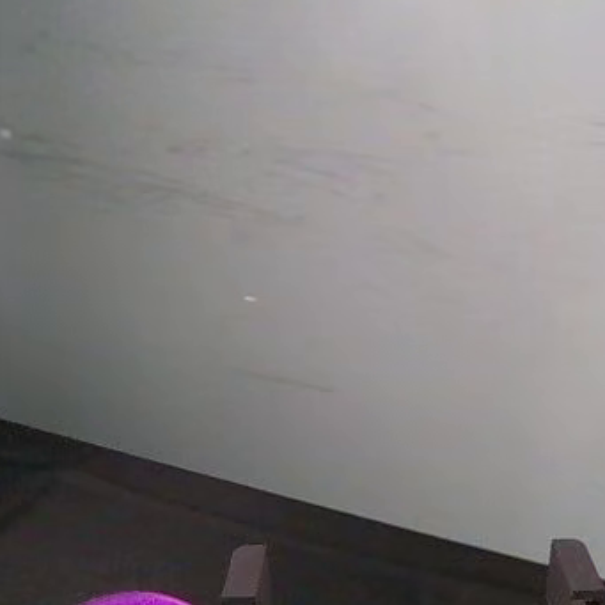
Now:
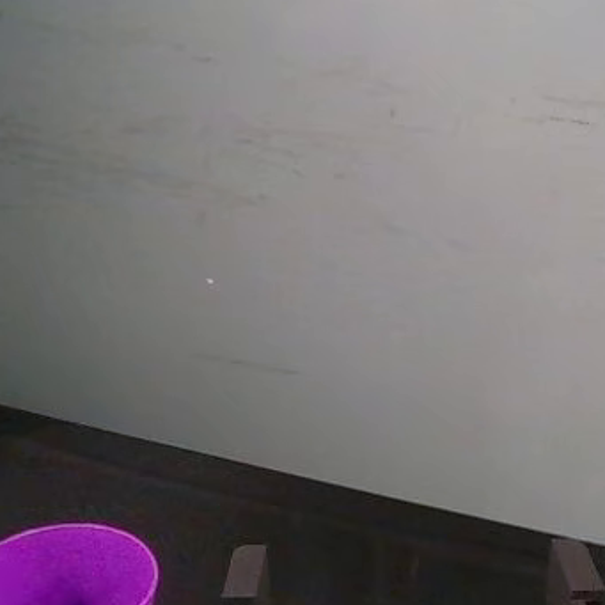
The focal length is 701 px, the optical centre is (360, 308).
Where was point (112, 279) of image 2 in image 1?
[154, 295]
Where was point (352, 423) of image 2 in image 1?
[389, 441]
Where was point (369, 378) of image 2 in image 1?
[407, 398]
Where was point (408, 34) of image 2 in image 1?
[451, 57]
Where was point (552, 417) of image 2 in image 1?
[591, 441]
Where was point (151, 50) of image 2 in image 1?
[193, 71]
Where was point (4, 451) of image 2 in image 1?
[55, 485]
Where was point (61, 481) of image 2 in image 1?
[110, 518]
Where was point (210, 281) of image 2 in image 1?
[249, 299]
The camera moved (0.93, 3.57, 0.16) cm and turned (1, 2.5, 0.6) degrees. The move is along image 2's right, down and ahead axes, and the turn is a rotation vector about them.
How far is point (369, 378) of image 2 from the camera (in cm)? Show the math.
Same point in image 1: (407, 398)
Lens distortion: small
With the camera's turn undone = (407, 398) rotated by (-1, -2.5, -0.6) degrees = (377, 410)
Disparity in y = 410 - 378 = 32 px
Pixels from centre = 410 - 308 = 102 px
Depth = (focal length * move down - pixels from centre * move ahead) / disparity = (701 * 3.57 - 102 * 0.16) / 32 = (2502.57 - 16.32) / 32 = 2486.25 / 32 = 77.7 cm
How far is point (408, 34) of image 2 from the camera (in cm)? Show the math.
Same point in image 1: (451, 57)
Lens distortion: small
With the camera's turn undone = (451, 57) rotated by (-1, -2.5, -0.6) degrees = (417, 71)
Disparity in y = 71 - 34 = 37 px
Pixels from centre = 71 - 308 = -237 px
Depth = (focal length * move down - pixels from centre * move ahead) / disparity = (701 * 3.57 - (-237) * 0.16) / 37 = (2502.57 - (-37.92)) / 37 = 2540.49 / 37 = 68.7 cm
